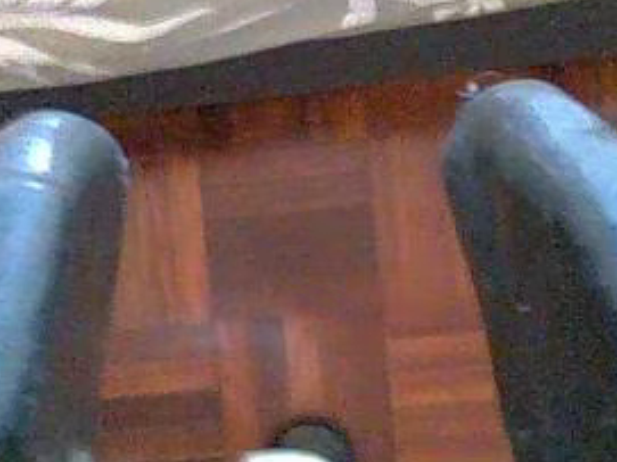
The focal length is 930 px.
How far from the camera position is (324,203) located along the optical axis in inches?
28.34

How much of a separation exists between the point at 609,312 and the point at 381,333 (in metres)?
0.658

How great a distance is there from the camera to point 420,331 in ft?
2.363

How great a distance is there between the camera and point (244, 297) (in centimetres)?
71.3

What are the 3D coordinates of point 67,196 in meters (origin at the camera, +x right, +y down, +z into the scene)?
(-0.021, -0.003, 0.076)

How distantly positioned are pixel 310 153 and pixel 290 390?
0.187 metres

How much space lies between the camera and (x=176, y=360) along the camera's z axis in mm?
709

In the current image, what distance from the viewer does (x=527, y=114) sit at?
0.088 metres

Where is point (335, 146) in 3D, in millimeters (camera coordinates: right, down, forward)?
(19, -66, 723)

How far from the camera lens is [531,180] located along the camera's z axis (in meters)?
0.081

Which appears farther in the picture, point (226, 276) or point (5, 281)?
point (226, 276)

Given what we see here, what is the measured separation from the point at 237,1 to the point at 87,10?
73mm

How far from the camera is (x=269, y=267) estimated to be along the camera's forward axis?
28.17 inches

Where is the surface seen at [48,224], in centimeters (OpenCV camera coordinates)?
(-2.1, 0.0, 7.1)

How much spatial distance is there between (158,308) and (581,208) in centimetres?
65.6

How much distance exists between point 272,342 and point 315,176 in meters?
0.135

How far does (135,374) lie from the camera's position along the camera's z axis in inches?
27.84

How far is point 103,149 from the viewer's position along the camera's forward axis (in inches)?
3.60

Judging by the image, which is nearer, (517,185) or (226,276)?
(517,185)

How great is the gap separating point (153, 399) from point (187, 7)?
1.190 ft

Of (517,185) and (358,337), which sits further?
(358,337)
